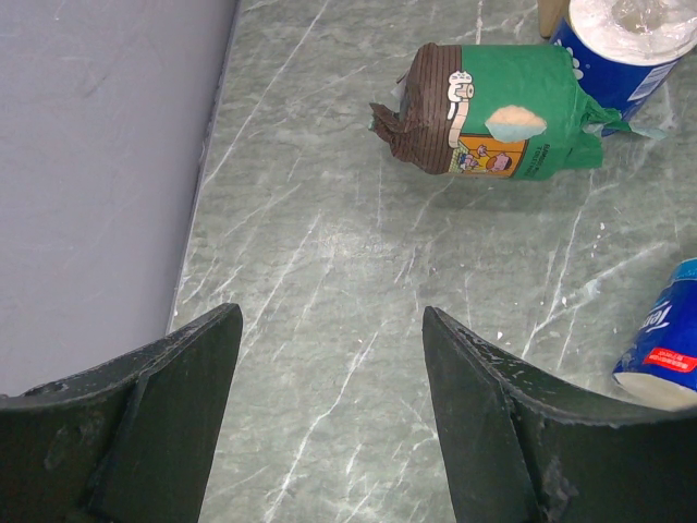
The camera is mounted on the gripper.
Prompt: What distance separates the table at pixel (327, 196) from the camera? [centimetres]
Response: roughly 43.6 centimetres

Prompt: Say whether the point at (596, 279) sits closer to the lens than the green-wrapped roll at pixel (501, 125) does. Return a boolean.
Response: false

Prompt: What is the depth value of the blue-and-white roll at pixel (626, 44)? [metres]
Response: roughly 0.332 metres

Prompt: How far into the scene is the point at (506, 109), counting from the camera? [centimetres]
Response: roughly 33.5 centimetres

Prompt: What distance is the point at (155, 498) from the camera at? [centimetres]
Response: roughly 9.1 centimetres

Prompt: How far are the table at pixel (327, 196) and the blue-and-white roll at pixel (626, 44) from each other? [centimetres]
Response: roughly 28.2 centimetres

